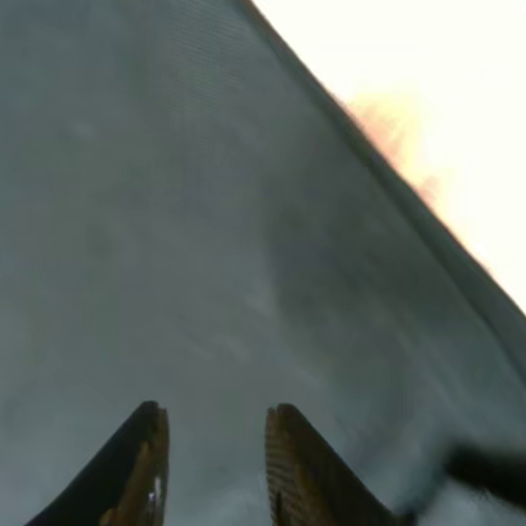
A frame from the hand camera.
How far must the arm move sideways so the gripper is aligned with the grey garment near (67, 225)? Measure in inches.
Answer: left by 1.8
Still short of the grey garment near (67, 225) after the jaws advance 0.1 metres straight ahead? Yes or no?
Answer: No
